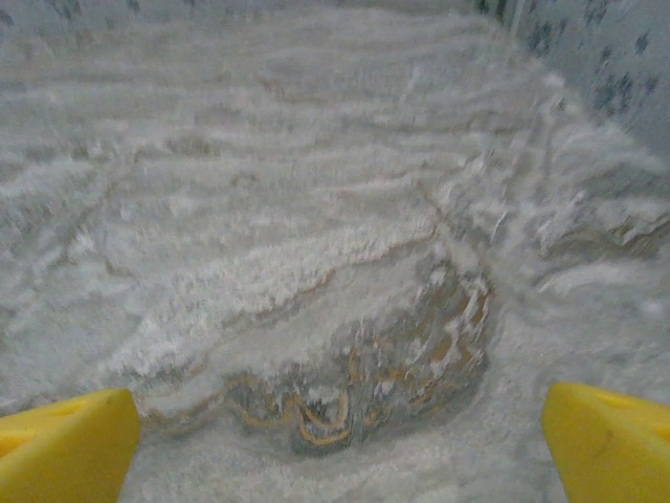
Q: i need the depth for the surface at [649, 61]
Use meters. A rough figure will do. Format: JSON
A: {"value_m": 0.30}
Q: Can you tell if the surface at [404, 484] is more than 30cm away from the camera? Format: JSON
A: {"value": false}
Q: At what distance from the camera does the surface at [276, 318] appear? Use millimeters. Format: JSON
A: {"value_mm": 170}
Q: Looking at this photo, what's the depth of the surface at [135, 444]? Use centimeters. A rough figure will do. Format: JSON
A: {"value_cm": 9}
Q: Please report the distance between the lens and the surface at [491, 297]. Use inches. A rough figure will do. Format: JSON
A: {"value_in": 7}
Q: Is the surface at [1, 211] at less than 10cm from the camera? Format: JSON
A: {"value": false}
